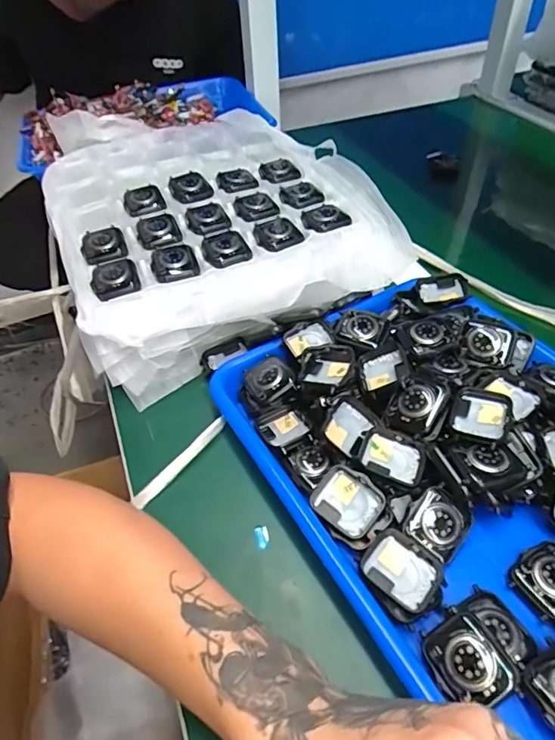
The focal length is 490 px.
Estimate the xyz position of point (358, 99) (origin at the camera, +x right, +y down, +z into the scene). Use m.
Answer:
(0.227, -0.756, 1.382)

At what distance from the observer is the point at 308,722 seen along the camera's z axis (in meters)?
0.187

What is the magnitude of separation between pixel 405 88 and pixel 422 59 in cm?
7.9

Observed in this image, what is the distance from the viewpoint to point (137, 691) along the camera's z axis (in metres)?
0.810

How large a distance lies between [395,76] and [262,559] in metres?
1.411

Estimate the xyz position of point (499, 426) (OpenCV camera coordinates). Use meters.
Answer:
(0.151, 0.038, 0.336)

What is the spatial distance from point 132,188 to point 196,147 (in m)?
0.116

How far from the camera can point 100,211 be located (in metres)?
0.492

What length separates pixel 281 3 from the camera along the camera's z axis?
107.6 cm

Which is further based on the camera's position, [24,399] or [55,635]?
[24,399]

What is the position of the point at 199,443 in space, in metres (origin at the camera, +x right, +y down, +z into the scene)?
(-0.059, 0.056, 0.373)

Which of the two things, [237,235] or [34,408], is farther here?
[34,408]

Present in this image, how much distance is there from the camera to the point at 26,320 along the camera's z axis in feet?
5.017

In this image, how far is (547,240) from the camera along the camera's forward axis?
0.887 meters

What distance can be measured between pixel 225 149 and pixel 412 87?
1042 mm

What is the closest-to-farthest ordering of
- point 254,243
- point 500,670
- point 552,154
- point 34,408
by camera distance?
point 500,670 < point 254,243 < point 552,154 < point 34,408

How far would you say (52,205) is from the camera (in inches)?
20.54

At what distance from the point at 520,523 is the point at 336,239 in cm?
26.7

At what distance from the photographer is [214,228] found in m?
0.459

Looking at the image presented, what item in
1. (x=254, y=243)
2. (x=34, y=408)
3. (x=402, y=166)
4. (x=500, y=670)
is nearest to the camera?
(x=500, y=670)

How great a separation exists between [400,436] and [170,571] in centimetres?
17.7

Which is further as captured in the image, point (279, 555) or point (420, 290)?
point (420, 290)

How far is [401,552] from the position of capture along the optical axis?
0.994ft
